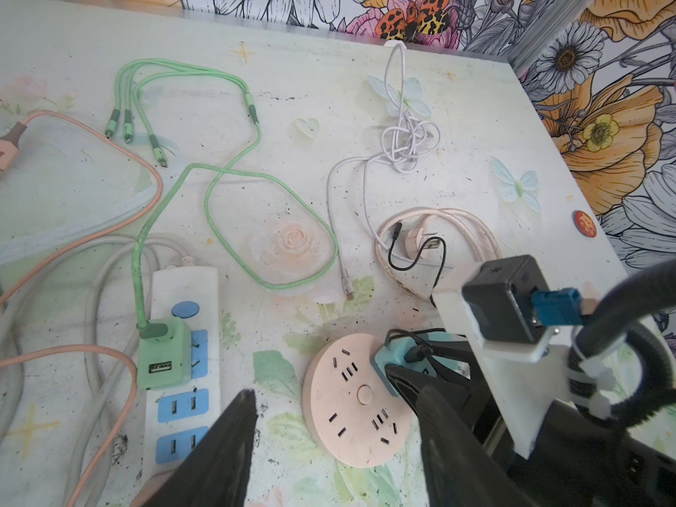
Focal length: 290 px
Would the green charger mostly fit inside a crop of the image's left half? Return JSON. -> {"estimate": "yes"}
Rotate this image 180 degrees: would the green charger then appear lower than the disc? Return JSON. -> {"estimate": "yes"}
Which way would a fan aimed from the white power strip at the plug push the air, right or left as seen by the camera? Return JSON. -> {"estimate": "right"}
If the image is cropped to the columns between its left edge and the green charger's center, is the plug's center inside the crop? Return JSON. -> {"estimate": "no"}
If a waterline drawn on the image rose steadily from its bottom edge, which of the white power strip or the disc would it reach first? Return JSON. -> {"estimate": "the disc"}
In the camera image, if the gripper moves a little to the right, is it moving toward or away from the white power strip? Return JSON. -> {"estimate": "away from"}
